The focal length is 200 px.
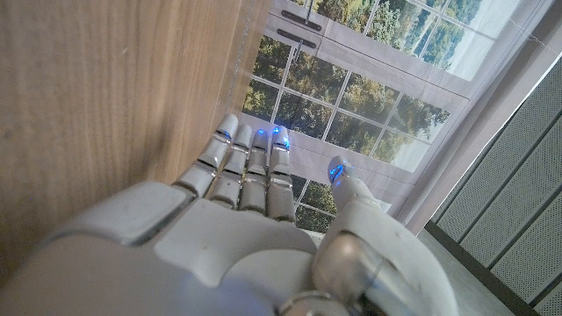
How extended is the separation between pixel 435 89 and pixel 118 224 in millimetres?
851

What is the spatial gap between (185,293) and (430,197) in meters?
0.96

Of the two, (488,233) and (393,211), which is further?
(488,233)

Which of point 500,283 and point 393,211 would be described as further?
point 500,283

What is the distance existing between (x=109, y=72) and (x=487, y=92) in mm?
972

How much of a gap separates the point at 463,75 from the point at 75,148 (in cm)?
91.3

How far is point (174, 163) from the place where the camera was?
23.3 centimetres

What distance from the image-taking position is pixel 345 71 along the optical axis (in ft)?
2.07

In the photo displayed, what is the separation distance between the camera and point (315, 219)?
33.34 inches

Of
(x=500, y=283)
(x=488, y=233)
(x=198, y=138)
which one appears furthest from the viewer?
(x=488, y=233)

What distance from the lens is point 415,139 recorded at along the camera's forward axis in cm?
72.0

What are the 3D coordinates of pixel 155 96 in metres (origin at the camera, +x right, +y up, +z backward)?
(-0.101, 0.049, -0.155)

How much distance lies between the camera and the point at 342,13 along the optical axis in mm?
575

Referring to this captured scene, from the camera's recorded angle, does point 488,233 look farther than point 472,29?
Yes

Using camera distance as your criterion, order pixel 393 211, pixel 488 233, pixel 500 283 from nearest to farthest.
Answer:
pixel 393 211
pixel 500 283
pixel 488 233

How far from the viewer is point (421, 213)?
817 mm

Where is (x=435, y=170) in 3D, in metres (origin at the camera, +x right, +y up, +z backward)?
(0.585, -0.020, -0.758)

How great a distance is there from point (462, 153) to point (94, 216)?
0.96m

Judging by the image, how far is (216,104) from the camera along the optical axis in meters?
0.33

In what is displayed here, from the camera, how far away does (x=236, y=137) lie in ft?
0.48

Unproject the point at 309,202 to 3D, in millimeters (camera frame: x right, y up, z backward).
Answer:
(104, -142, -810)

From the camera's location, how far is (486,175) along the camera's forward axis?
1.22 meters

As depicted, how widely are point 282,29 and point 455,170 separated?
2.536 feet
